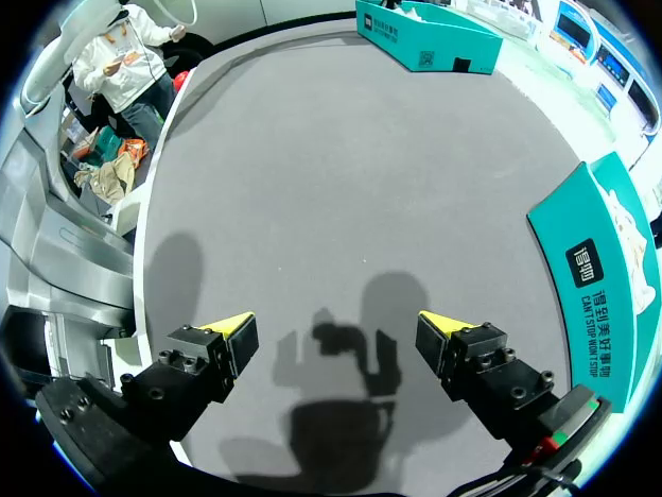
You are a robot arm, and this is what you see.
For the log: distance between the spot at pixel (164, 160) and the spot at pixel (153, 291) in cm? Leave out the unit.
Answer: 29.0
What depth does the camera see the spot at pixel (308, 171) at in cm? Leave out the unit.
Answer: 30.1
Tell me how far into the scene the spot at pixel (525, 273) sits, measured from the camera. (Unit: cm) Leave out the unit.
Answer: 21.7
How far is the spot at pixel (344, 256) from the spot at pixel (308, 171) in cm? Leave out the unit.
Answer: 13.4
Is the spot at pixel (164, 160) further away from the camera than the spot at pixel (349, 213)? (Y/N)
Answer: Y
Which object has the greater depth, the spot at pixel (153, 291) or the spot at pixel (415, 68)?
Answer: spot at pixel (415, 68)
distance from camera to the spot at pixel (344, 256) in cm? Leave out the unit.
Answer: 25.6
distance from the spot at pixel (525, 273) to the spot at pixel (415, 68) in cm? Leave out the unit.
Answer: 47.5
